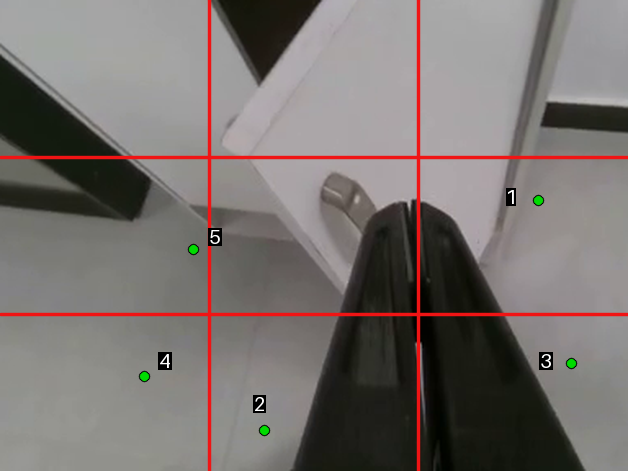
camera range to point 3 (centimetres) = 85.4
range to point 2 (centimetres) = 97.9
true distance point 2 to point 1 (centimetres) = 65.5
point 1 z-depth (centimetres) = 94.8
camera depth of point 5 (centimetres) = 114.2
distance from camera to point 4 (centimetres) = 108.4
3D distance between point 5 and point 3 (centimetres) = 75.9
